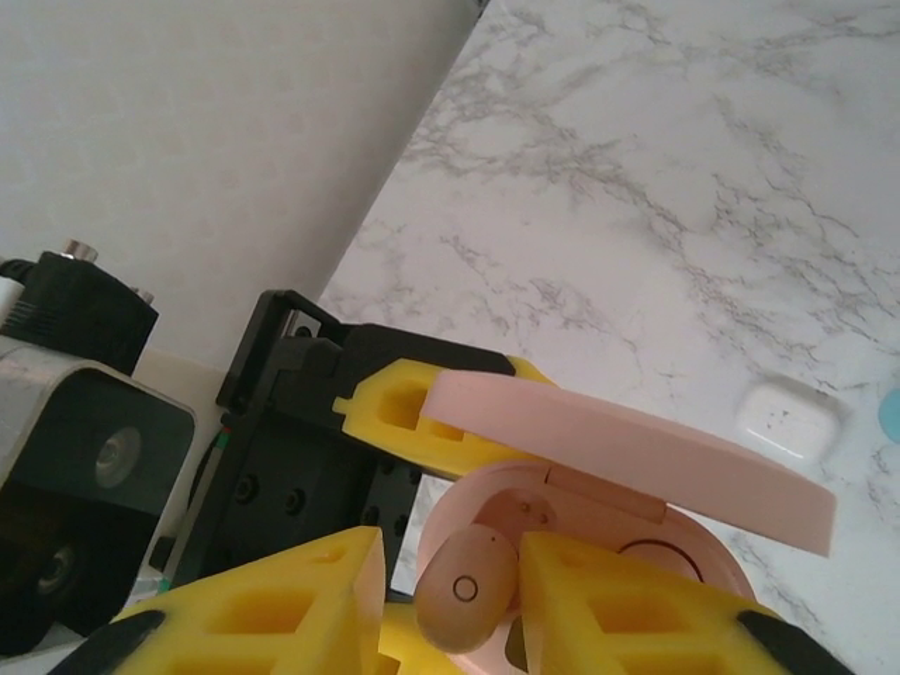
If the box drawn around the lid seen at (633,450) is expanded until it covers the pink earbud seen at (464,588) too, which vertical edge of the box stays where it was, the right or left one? Right.
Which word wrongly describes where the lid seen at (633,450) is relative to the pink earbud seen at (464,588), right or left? Left.
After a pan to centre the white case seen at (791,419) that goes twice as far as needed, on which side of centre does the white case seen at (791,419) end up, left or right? Left.
